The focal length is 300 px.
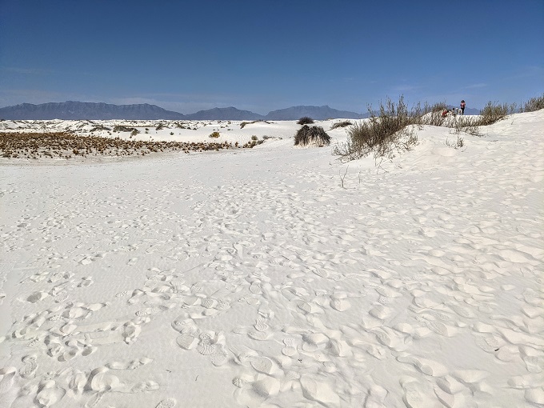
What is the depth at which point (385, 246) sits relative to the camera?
4.10 metres

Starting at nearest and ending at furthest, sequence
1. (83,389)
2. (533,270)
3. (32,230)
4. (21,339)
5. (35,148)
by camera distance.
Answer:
(83,389), (21,339), (533,270), (32,230), (35,148)

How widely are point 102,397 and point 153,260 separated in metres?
2.16

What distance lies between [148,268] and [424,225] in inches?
159

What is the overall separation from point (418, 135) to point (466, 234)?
25.2 ft

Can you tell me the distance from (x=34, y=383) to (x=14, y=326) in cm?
95

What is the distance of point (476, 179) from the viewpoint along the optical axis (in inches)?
263

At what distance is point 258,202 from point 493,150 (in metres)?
6.96

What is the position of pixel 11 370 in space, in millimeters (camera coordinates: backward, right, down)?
(-2299, -1985, 1265)

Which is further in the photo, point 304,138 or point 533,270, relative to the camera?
point 304,138

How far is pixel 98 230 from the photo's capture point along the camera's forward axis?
5363mm

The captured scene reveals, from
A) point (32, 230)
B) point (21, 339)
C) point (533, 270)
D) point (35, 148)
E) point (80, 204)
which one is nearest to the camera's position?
point (21, 339)

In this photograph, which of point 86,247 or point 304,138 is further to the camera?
point 304,138

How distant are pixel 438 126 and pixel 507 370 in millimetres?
14270

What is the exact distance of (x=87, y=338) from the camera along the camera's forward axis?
8.59ft

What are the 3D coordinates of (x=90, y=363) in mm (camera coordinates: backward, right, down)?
(-2346, -1409, 1241)

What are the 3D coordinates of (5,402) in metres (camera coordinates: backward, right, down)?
(-2.04, -1.80, 1.34)

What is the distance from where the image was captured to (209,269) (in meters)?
3.76

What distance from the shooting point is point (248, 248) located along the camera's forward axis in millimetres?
4328

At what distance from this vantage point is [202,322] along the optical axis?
9.07 feet

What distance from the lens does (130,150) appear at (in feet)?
68.7

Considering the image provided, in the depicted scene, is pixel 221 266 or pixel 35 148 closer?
pixel 221 266

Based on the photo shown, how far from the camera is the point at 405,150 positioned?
388 inches
